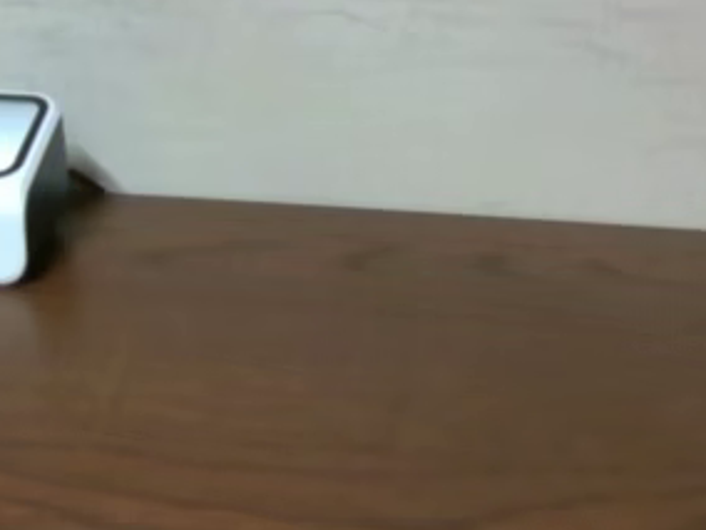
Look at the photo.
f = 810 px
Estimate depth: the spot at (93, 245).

I'd estimate 52.6 cm.

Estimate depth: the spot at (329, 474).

I'd estimate 34.6 cm.

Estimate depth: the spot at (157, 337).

I'd estimate 43.3 cm.

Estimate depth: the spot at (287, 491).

I'd estimate 33.4 cm.

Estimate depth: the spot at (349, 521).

I'd estimate 32.2 cm.

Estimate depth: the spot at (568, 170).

I'd estimate 58.7 cm.

